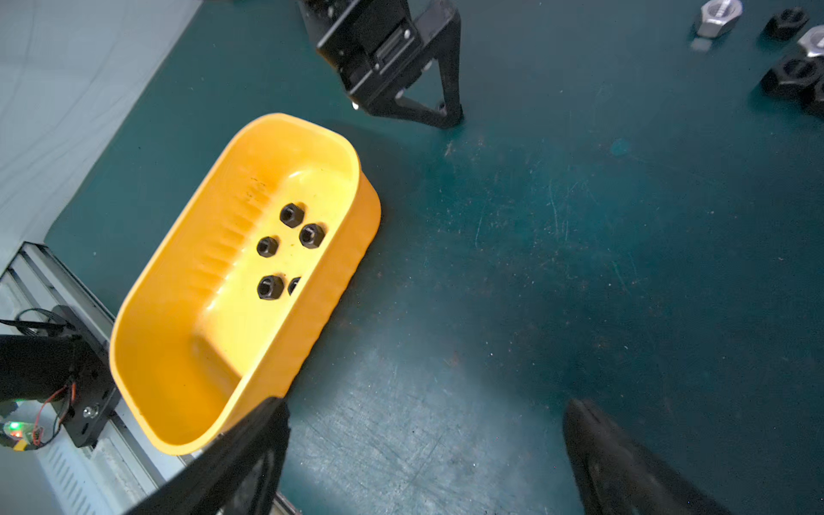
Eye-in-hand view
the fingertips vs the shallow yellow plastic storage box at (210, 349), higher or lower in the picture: lower
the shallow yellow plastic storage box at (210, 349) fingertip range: 11.4 inches
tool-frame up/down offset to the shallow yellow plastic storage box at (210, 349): down 4.9 inches
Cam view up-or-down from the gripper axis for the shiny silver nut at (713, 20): up
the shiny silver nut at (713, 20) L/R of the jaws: right
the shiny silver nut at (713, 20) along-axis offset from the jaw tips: 8.6 inches
